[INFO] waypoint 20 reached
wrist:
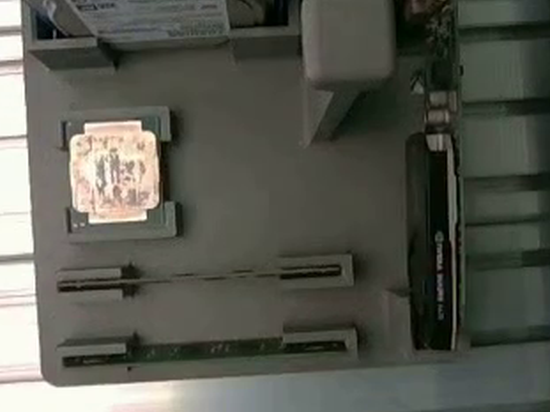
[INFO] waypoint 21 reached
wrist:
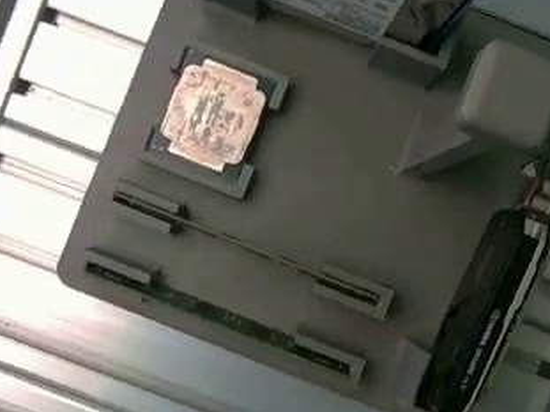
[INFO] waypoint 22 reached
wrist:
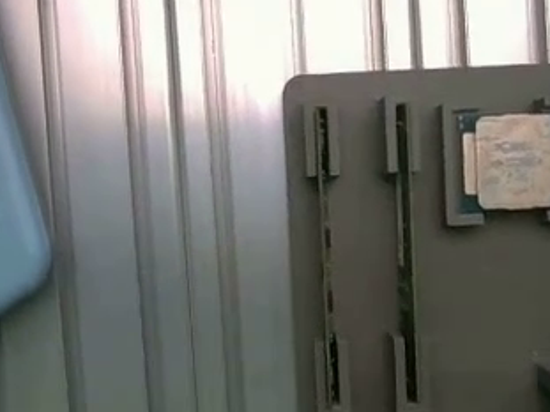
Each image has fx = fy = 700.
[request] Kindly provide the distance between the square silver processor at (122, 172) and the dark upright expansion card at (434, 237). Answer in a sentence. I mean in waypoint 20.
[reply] A straight line from the square silver processor at (122, 172) to the dark upright expansion card at (434, 237) would be 154 millimetres long.
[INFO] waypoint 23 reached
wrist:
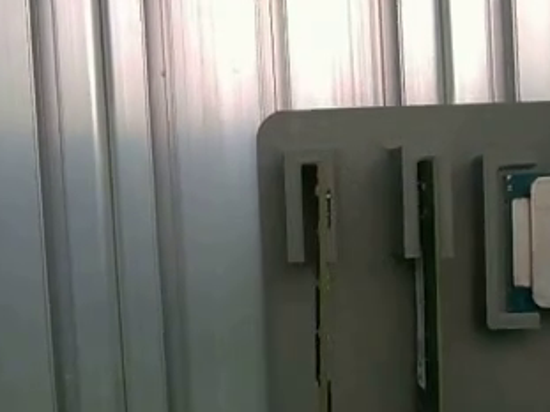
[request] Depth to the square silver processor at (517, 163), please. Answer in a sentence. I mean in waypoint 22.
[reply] Looking through the camera, the square silver processor at (517, 163) is about 319 millimetres away.
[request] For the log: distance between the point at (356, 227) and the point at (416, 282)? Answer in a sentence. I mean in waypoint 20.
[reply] Between the point at (356, 227) and the point at (416, 282), the distance is 53 millimetres.
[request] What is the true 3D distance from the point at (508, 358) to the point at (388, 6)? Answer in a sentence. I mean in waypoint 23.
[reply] The distance separating the point at (508, 358) and the point at (388, 6) is roughly 129 millimetres.
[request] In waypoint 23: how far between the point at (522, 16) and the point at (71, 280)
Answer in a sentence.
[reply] The distance separating the point at (522, 16) and the point at (71, 280) is roughly 183 millimetres.
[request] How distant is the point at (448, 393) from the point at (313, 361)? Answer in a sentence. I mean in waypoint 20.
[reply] The point at (448, 393) lies at a distance from the point at (313, 361) of about 73 millimetres.
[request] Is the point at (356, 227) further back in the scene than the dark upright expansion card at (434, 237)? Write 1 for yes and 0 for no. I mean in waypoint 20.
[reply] 1
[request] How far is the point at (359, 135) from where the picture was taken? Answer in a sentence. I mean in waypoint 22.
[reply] The point at (359, 135) has a depth from the camera of 334 millimetres.
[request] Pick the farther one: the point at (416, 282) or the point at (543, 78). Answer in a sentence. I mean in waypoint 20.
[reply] Ranking the point at (416, 282) and the point at (543, 78) by depth, the farther comes out as the point at (543, 78).
